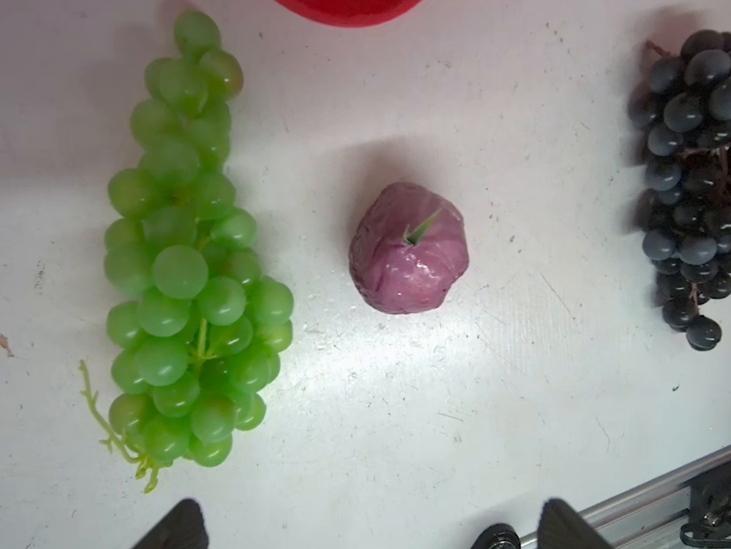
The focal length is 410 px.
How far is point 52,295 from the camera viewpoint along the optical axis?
0.627ft

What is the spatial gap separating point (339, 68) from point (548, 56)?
117 mm

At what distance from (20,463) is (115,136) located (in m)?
0.160

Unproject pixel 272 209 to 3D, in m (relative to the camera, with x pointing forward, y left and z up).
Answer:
(0.208, 0.047, 0.030)

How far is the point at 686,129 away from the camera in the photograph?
0.217 meters

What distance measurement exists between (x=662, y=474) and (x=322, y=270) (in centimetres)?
33.4

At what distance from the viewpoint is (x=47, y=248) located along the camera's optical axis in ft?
0.613

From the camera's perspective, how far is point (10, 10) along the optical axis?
167 millimetres

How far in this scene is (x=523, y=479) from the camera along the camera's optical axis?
0.294 meters

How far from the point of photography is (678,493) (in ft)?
1.130

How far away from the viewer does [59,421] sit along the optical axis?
8.00 inches

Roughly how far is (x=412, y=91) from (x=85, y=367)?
8.23 inches

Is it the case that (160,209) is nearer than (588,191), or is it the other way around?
(160,209)

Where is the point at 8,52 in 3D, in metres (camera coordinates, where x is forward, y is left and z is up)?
(0.170, 0.144, 0.084)

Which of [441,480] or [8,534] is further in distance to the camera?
[441,480]

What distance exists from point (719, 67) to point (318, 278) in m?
0.224

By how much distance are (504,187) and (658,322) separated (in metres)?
0.164

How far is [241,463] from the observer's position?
0.766ft

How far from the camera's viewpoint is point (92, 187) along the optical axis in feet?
0.612

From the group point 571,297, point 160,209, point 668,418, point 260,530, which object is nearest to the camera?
point 160,209

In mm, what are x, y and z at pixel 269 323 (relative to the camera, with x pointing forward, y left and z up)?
(178, 42, -21)

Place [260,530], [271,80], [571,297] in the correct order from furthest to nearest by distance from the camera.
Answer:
[571,297], [260,530], [271,80]

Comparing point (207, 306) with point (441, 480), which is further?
point (441, 480)
